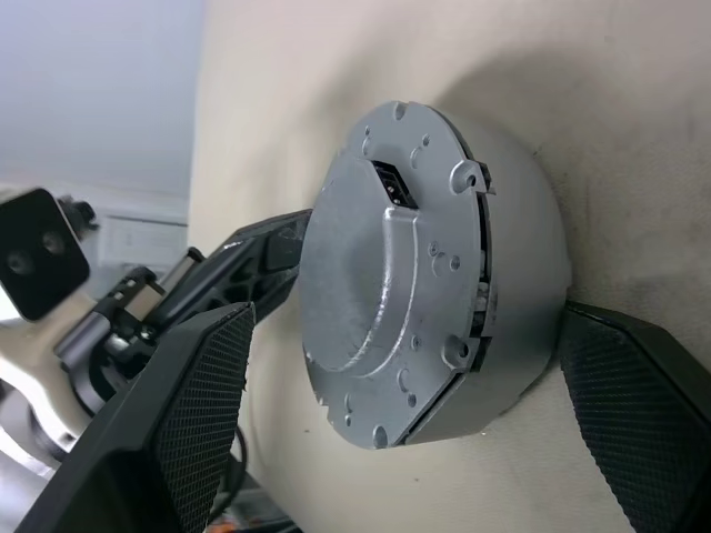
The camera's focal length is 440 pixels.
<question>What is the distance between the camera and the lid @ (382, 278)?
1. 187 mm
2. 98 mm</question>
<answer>2.</answer>
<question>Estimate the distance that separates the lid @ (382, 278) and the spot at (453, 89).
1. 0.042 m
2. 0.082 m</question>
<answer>2.</answer>
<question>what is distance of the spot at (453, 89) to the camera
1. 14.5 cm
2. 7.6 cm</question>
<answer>1.</answer>
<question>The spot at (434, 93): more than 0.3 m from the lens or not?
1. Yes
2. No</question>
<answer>2.</answer>
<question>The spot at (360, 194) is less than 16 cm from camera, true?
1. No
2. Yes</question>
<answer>2.</answer>
